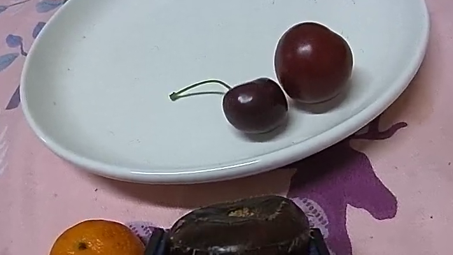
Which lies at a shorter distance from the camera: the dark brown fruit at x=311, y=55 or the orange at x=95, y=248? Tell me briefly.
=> The orange is closer.
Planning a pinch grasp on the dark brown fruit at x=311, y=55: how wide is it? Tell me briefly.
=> 38 mm wide.
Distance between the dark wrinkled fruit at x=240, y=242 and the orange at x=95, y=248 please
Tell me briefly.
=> roughly 69 mm
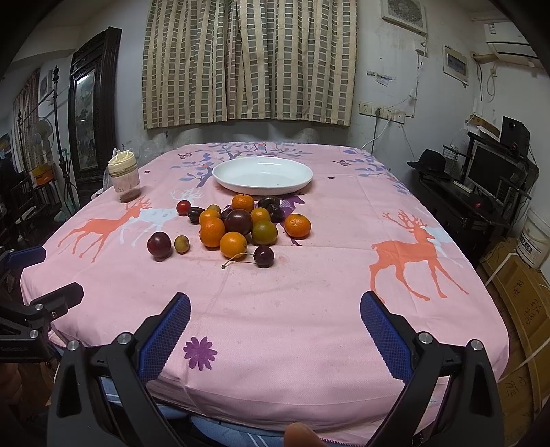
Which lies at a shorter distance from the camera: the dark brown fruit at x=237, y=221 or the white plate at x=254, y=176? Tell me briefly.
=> The dark brown fruit is closer.
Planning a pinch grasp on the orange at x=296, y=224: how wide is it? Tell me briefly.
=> 43 mm wide.
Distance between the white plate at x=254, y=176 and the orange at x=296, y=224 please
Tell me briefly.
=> roughly 290 mm
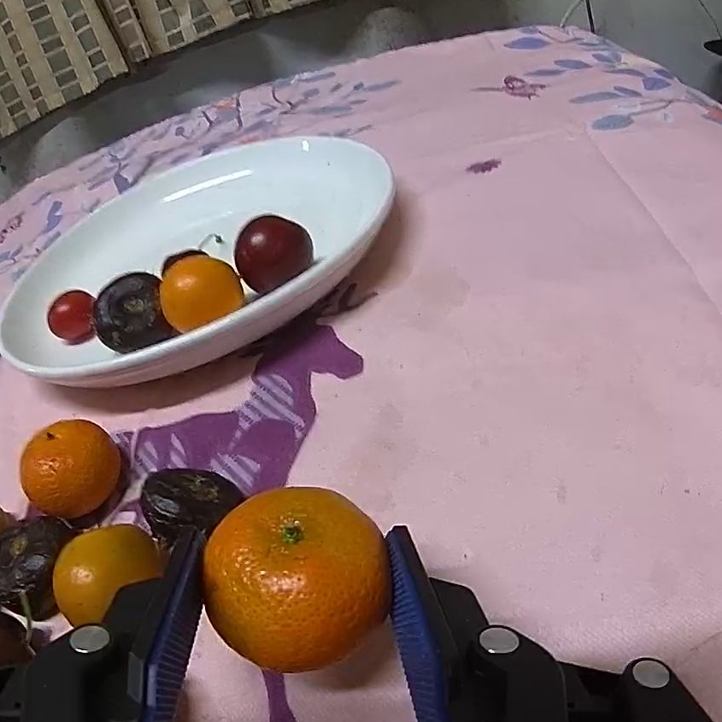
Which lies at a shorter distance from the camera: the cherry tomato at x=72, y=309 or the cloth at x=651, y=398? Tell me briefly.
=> The cloth is closer.
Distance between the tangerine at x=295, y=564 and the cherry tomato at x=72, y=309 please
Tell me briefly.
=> roughly 235 mm
